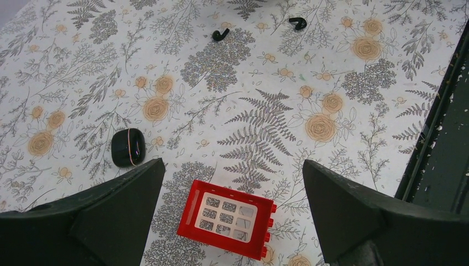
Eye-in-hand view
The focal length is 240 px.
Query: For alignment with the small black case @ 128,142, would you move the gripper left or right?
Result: left
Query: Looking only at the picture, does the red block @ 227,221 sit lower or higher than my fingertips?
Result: lower
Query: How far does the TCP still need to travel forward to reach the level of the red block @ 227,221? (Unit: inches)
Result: 1.0 inches
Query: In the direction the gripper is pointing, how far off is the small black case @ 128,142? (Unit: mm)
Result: 113 millimeters
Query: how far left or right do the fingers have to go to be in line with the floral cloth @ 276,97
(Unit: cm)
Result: right by 6.0 centimeters
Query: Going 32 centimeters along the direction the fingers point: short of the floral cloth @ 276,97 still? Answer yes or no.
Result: no
